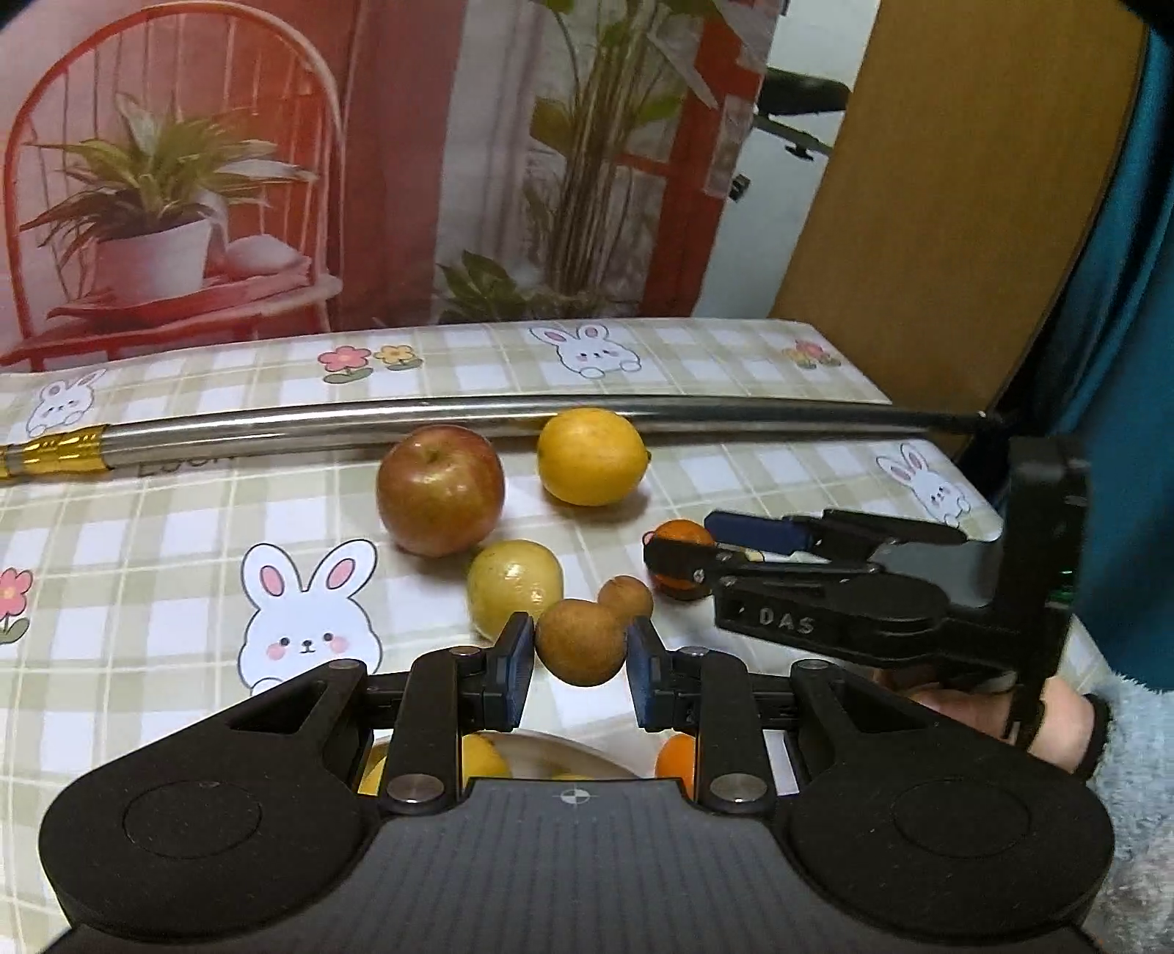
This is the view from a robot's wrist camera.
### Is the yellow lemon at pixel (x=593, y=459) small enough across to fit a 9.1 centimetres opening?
yes

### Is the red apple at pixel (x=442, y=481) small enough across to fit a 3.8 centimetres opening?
no

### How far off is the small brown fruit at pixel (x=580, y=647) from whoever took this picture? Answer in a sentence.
In this image, the depth of the small brown fruit at pixel (x=580, y=647) is roughly 14.5 centimetres.

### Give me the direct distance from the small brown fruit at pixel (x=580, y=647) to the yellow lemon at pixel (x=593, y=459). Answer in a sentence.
The distance from the small brown fruit at pixel (x=580, y=647) to the yellow lemon at pixel (x=593, y=459) is 15.8 centimetres.

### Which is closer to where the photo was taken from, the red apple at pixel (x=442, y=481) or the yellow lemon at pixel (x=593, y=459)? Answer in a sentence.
Looking at the red apple at pixel (x=442, y=481) and the yellow lemon at pixel (x=593, y=459), what sits nearer the lens is the red apple.

